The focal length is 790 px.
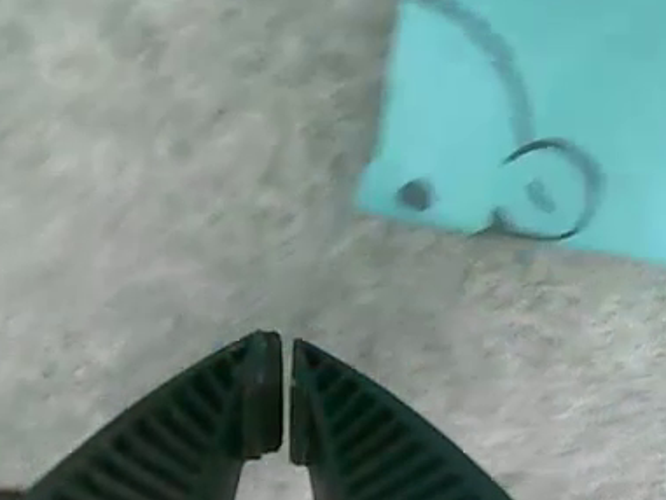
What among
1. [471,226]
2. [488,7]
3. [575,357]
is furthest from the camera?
[575,357]

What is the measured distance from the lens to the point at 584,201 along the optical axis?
203mm

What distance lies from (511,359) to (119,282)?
0.401ft

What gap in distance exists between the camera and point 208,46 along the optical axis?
20.9cm

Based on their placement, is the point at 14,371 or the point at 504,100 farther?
the point at 14,371

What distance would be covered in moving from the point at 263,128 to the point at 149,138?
32mm

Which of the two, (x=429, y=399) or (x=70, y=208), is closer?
(x=70, y=208)

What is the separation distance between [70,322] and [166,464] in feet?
0.497

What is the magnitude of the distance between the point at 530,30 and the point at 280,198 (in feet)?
0.269

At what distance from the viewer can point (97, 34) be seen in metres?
0.208

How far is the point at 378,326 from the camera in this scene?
242 mm

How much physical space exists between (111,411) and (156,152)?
0.088 m

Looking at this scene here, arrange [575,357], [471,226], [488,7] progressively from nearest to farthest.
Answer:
[488,7], [471,226], [575,357]

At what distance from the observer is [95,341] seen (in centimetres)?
24.4

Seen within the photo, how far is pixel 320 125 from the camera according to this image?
21.7 centimetres

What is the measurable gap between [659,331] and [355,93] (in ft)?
0.392

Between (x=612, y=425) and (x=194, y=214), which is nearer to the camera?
(x=194, y=214)

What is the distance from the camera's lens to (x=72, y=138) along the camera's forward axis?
219 mm

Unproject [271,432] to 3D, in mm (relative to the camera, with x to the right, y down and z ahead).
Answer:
(-10, 29, 127)

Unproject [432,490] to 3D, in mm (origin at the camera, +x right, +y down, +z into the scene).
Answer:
(12, 29, 97)

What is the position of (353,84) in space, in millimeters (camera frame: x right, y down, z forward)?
(6, -45, 213)

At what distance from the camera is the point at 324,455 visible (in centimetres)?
10.7

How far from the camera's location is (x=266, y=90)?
0.700ft
